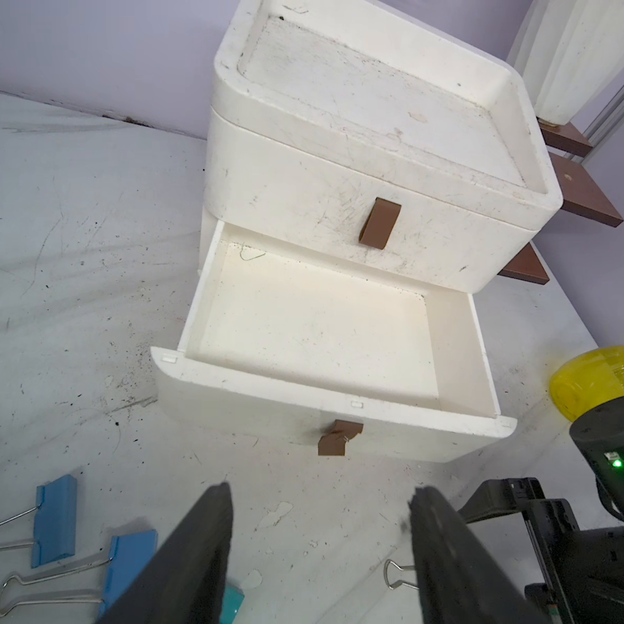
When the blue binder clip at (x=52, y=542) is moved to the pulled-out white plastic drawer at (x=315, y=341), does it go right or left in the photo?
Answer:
right
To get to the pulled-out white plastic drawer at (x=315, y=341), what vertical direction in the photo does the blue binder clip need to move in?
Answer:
up
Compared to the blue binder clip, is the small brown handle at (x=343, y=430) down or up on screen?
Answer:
up
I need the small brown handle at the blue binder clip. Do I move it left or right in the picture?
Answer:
left
